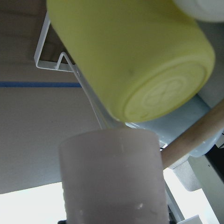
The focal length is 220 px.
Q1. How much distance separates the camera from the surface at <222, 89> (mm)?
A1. 173

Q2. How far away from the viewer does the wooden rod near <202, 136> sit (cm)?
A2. 14.6

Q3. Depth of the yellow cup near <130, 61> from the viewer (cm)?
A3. 8.8

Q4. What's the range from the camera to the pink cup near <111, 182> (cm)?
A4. 10.6

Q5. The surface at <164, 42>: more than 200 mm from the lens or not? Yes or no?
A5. no

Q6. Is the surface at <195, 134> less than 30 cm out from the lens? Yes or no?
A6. yes

